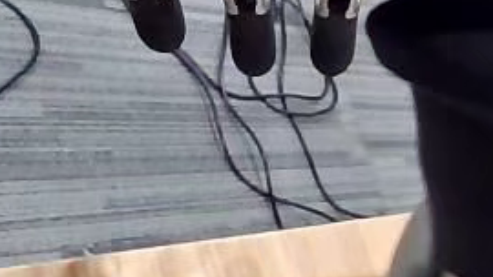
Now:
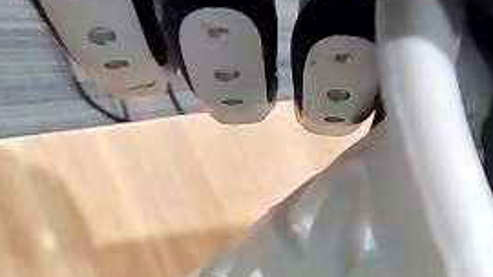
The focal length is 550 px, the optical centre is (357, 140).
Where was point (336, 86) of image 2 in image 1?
moved
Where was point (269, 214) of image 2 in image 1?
on the gripper
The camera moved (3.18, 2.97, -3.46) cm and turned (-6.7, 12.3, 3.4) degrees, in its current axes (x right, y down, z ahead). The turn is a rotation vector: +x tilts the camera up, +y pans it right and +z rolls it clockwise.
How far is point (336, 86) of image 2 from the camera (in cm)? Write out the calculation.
In image 1: it moved, so can't triangulate
Depth by eye ≈ 10.9 cm
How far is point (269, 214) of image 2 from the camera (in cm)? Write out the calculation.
In image 1: it moves with the camera, so can't triangulate
Depth by eye ≈ 8.5 cm
